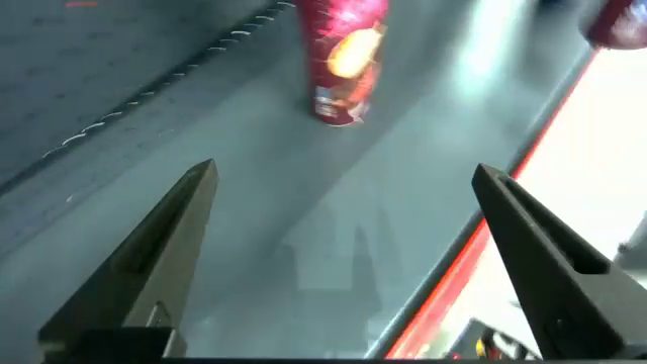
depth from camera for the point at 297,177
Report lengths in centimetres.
~30.9 cm.
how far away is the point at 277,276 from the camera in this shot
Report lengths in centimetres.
~26.1 cm.
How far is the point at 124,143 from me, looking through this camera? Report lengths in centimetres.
~31.1 cm.
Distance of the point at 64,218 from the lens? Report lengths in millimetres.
~286 mm.
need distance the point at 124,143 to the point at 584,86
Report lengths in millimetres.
~495 mm.
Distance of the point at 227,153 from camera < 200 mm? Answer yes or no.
No.
